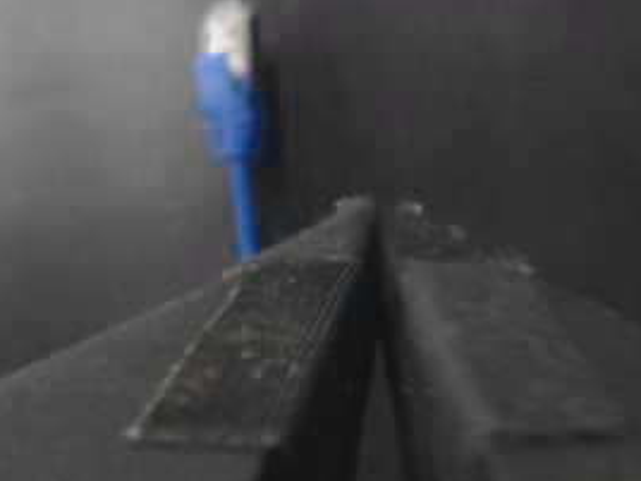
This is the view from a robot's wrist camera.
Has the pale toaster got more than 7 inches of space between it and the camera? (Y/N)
not visible
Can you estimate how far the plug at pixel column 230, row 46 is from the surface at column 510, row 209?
2.8 inches
